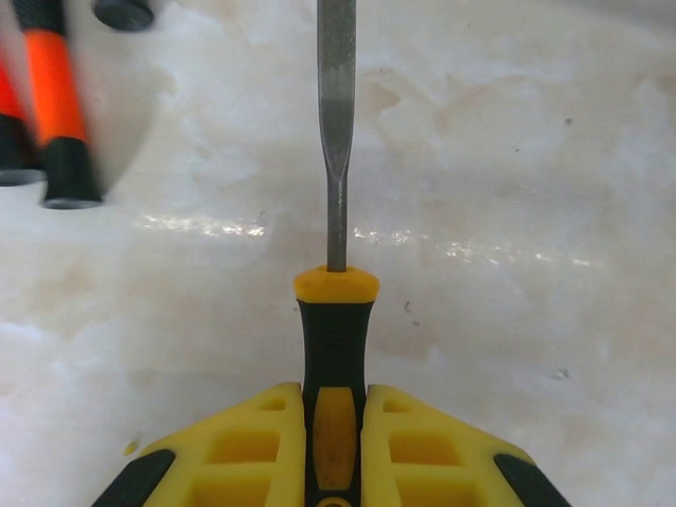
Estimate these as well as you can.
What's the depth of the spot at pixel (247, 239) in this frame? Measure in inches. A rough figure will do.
around 5in
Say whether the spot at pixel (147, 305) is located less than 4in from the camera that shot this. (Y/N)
N
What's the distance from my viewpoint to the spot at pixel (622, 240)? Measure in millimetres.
around 137mm
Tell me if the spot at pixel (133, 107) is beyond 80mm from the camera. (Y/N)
Y
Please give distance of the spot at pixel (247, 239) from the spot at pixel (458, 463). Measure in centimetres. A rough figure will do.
around 9cm
